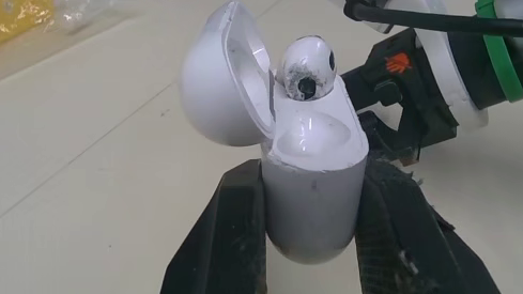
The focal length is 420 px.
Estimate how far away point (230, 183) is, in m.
0.079
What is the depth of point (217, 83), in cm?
7.5
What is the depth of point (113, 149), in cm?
30.1
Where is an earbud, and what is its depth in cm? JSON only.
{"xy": [306, 75], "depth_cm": 8.5}
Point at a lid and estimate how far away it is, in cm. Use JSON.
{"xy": [227, 80], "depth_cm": 7.5}
